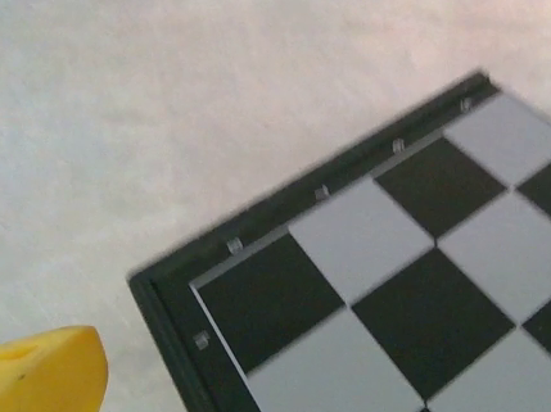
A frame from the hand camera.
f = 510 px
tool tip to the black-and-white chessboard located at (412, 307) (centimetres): 8.2
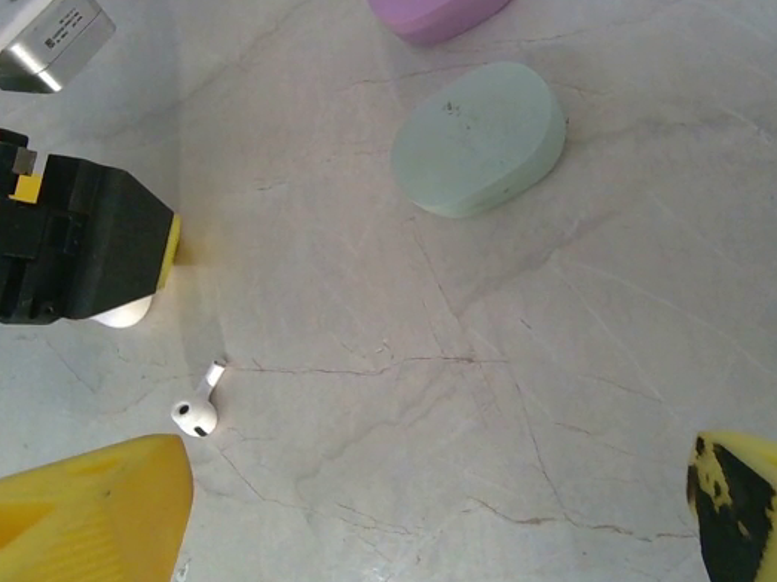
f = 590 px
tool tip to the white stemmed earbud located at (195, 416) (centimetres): 17.9
